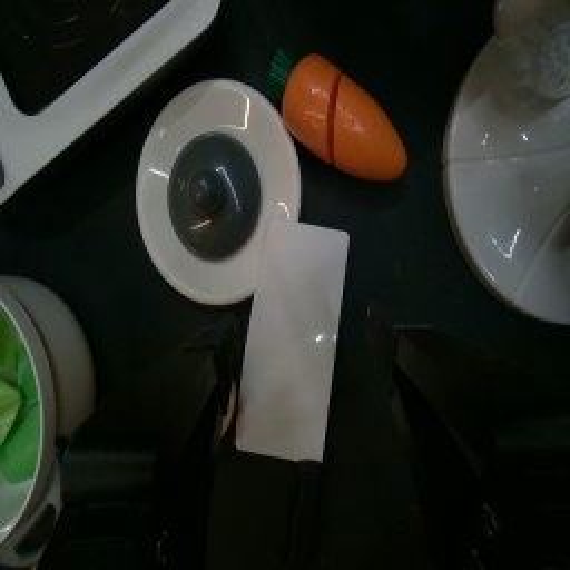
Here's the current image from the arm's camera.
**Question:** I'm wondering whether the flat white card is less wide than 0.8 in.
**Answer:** No.

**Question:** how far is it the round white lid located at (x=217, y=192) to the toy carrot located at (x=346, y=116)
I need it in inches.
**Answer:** 3.1

